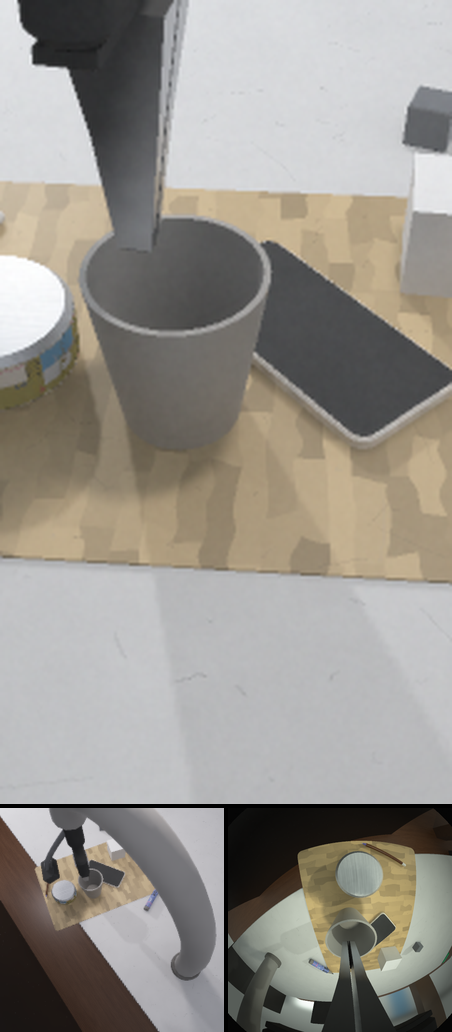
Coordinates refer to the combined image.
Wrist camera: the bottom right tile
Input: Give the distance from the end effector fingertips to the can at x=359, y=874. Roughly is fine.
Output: 111 millimeters
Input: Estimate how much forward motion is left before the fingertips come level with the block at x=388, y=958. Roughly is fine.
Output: 51 millimeters
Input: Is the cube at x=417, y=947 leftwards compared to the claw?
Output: no
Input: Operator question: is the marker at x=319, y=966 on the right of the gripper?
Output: no
